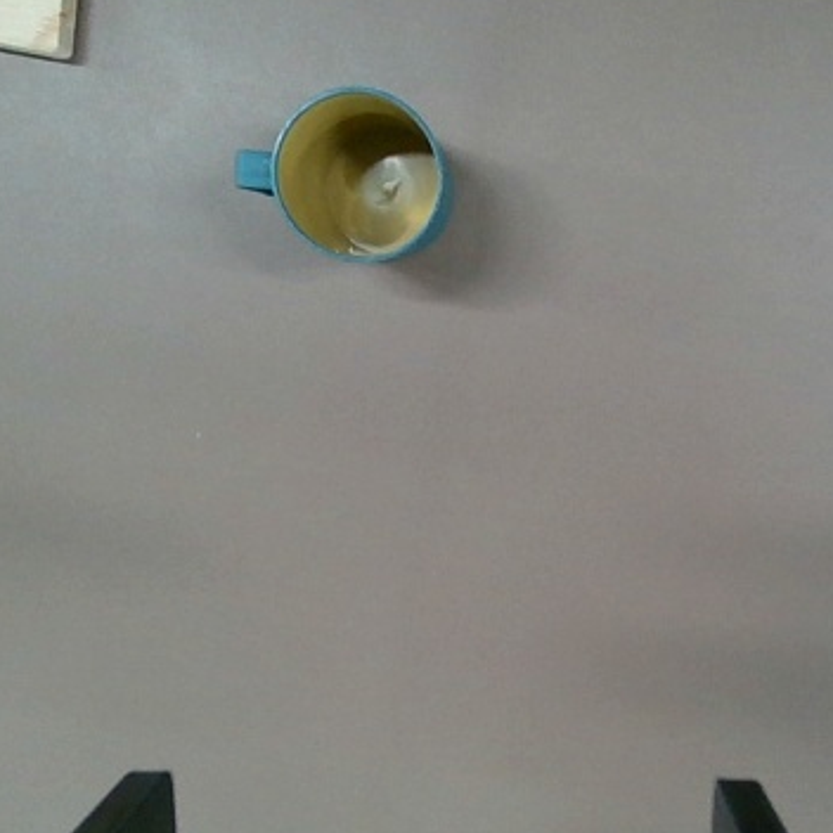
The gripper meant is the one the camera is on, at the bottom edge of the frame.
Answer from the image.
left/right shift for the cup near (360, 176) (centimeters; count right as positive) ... -7
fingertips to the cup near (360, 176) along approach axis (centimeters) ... 39
